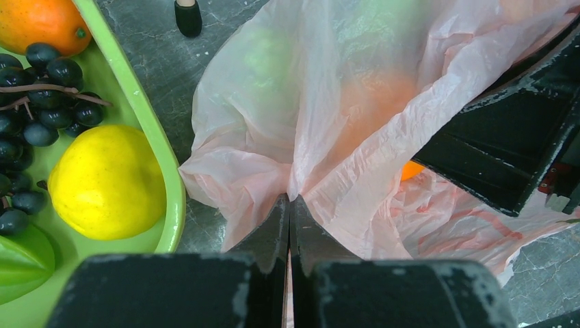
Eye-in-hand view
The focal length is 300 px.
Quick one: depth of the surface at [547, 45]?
about 0.150 m

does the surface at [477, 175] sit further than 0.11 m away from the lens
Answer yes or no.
yes

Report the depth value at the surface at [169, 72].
about 0.243 m

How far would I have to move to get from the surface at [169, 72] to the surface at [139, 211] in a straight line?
about 0.123 m

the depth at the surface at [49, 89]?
about 0.181 m

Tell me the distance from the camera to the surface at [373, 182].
about 0.147 m

